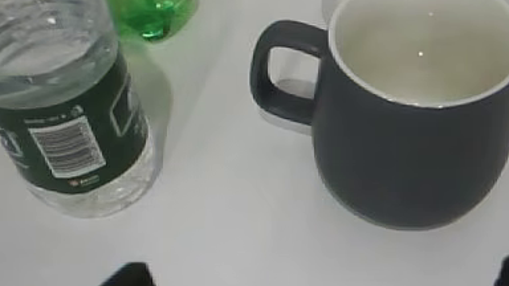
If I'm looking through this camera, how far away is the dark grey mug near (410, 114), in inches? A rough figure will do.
9

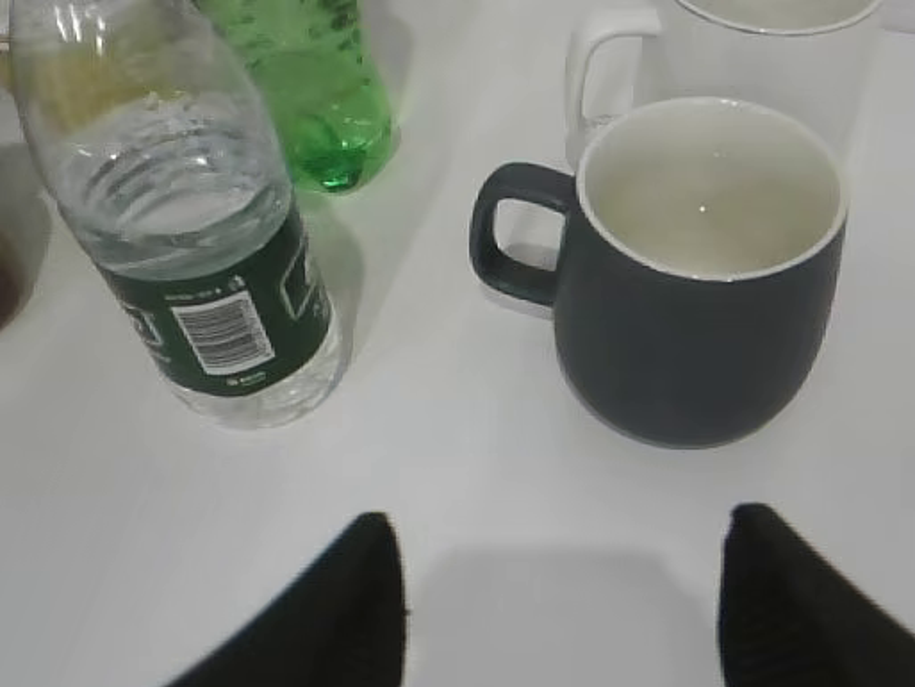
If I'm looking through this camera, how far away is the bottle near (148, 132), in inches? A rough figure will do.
8

